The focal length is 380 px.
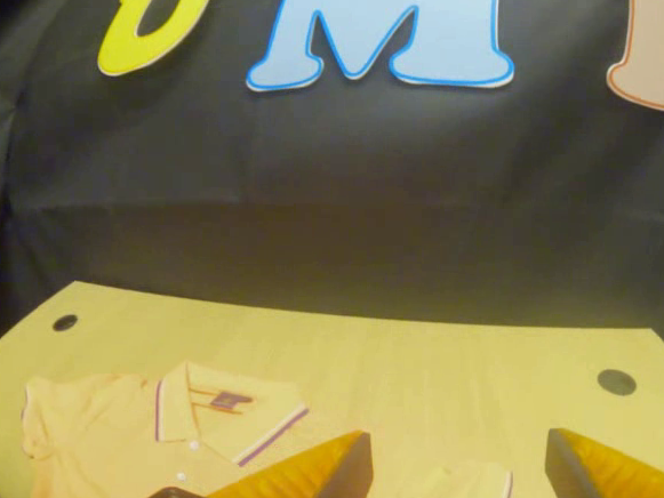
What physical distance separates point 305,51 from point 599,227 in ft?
1.57

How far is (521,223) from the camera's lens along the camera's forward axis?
0.41m

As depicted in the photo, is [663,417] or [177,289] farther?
[177,289]

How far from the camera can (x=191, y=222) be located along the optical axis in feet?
1.75

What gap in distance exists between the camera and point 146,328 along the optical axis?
49.7 centimetres

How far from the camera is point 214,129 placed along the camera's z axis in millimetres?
486

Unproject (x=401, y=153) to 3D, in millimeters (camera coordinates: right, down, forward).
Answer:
(78, -132, 427)

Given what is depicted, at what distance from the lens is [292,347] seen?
0.45 m

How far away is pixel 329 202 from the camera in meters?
0.47

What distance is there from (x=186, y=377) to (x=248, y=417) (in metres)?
0.10

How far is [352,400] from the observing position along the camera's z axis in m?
0.35

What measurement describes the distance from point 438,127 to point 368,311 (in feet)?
0.96

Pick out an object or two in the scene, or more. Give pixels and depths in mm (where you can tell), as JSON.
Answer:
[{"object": "orange polo shirt", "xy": [104, 439]}, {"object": "table", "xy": [436, 376], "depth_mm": 372}]

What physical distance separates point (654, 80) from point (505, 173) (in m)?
0.27

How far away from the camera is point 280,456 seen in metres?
0.28

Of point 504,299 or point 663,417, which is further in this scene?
point 504,299

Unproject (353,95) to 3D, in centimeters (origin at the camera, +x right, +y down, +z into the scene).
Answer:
(1.2, -21.6, 42.4)

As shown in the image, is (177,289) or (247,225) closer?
(247,225)
